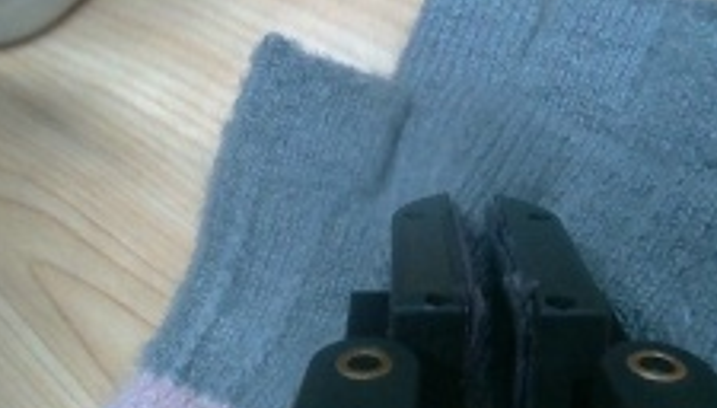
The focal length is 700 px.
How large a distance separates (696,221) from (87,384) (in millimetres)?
142

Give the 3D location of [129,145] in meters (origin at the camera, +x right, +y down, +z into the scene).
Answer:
(-0.066, -0.017, 0.205)

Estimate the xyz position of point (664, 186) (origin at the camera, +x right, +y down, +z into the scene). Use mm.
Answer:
(46, -3, 102)

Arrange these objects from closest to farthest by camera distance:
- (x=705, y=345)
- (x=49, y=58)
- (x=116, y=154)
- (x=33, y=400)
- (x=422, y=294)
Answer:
1. (x=422, y=294)
2. (x=705, y=345)
3. (x=33, y=400)
4. (x=116, y=154)
5. (x=49, y=58)

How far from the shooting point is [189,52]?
0.721ft

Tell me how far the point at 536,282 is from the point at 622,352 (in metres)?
0.01

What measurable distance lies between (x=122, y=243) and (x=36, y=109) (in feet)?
0.20

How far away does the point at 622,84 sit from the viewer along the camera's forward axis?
4.34 inches

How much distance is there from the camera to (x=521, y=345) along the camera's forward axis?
76 millimetres

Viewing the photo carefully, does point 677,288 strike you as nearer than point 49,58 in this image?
Yes

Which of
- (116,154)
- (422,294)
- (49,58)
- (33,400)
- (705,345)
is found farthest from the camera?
(49,58)

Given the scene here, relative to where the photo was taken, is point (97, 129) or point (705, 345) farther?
point (97, 129)

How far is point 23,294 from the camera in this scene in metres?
0.19

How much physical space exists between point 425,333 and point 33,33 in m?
0.21

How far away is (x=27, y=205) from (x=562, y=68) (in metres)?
0.15

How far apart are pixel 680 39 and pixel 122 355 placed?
142 millimetres

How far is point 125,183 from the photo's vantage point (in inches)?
7.82

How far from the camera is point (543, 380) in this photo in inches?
2.87

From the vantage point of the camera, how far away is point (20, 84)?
22.5 cm

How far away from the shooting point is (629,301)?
99mm

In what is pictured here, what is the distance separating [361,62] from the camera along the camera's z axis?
206 millimetres

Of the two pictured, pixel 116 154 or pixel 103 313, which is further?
pixel 116 154

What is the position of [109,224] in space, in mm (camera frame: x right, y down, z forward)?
(-67, 6, 192)
